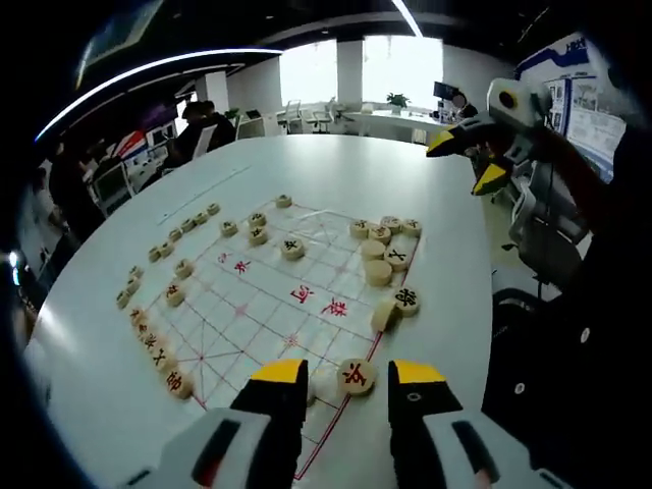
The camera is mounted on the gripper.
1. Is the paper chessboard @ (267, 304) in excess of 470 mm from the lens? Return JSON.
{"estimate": false}
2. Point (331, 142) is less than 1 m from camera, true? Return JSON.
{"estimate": true}
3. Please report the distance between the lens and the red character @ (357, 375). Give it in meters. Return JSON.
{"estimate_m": 0.132}
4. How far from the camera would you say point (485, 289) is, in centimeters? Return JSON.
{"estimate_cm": 19.2}
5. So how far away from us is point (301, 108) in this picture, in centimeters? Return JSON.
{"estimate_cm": 367.3}
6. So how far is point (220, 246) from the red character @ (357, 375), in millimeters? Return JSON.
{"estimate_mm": 238}
